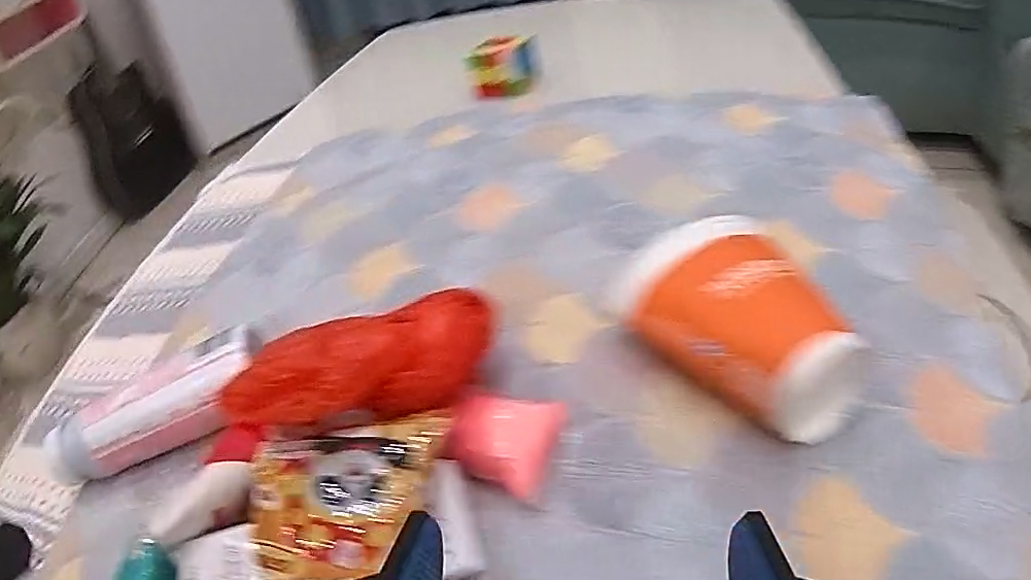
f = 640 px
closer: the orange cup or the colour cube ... the orange cup
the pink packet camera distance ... 279 millimeters
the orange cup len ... 132 millimeters
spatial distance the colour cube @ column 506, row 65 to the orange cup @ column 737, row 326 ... 485 millimeters
